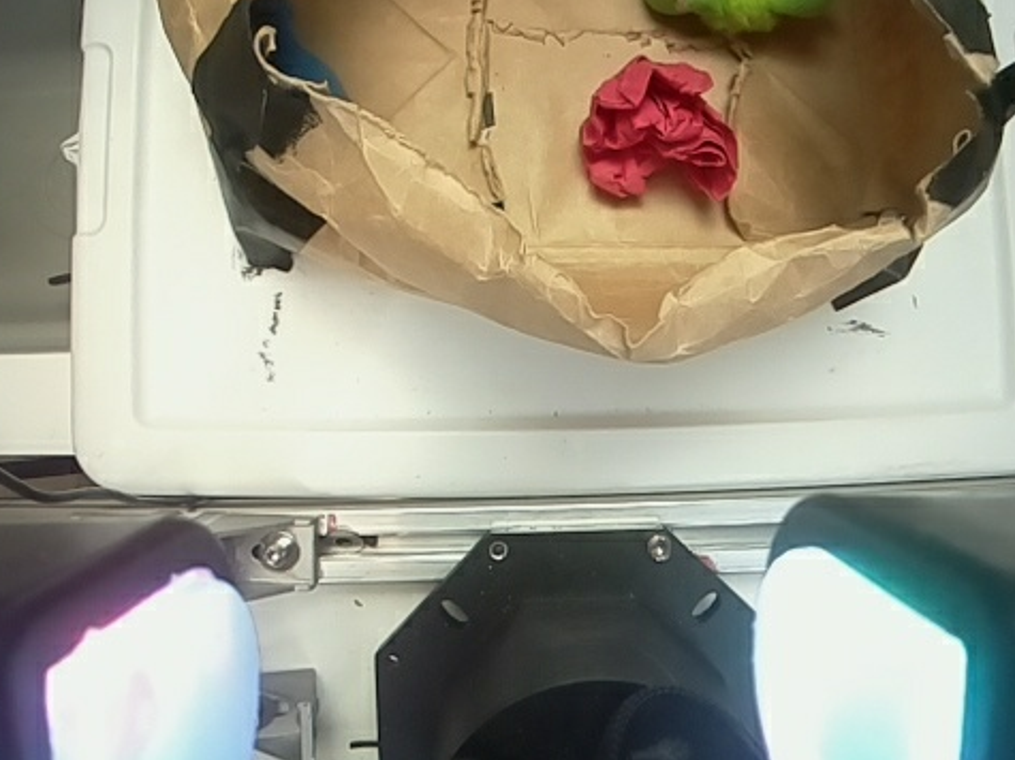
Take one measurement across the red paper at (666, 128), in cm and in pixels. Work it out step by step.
True span ≈ 5.6 cm
Opposite edges: (582, 126), (731, 130)
Apparent span = sqrt((731 - 582)^2 + (130 - 126)^2) = 149 px
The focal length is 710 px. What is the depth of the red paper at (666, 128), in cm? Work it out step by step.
Distance = focal length * true span / apparent span = 710 * 5.6 / 149 = 26.7 cm
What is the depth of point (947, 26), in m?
0.159
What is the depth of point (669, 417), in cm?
27.8
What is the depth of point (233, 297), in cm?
28.5
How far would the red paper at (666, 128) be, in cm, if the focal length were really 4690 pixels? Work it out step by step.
Distance = focal length * true span / apparent span = 4690 * 5.6 / 149 = 176.3 cm
